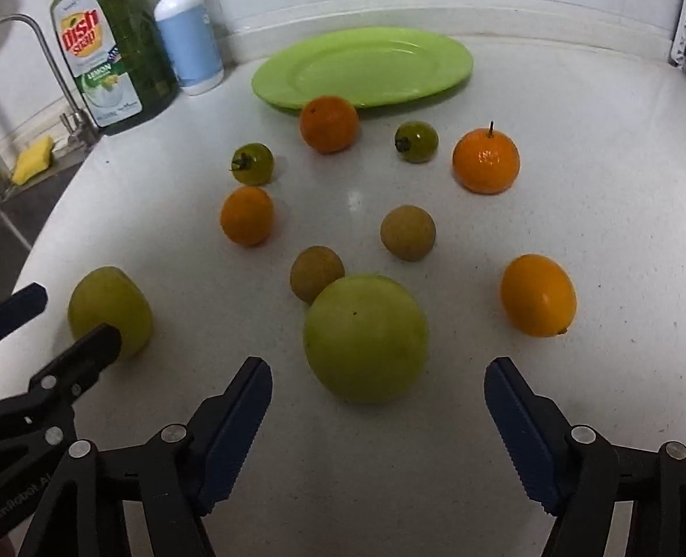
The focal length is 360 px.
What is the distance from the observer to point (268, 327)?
173 mm

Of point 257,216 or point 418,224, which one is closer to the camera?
point 418,224

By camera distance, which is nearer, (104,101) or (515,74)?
(515,74)

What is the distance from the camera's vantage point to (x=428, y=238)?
169 millimetres

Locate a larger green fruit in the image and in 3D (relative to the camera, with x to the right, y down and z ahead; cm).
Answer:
(365, 337), at (0.7, 1.9, 11.6)

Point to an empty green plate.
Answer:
(360, 66)

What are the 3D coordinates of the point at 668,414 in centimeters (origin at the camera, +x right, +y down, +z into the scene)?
(15.1, 6.8, 10.7)

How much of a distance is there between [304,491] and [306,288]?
0.090 m

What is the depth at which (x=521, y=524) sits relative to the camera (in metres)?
0.102

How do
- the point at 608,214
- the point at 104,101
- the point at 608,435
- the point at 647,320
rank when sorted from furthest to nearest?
the point at 104,101 → the point at 608,214 → the point at 647,320 → the point at 608,435

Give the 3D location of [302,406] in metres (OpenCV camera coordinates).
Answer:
(-0.018, 0.055, 0.148)

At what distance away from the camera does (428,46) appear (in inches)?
12.77

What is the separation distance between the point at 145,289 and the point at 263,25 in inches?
14.97

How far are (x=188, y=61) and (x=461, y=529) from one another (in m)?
0.468

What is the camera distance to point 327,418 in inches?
5.64

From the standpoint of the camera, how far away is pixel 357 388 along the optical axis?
0.122m

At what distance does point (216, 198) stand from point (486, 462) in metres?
0.228

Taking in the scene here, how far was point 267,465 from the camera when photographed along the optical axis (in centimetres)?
13.5

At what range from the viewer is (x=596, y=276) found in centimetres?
15.7
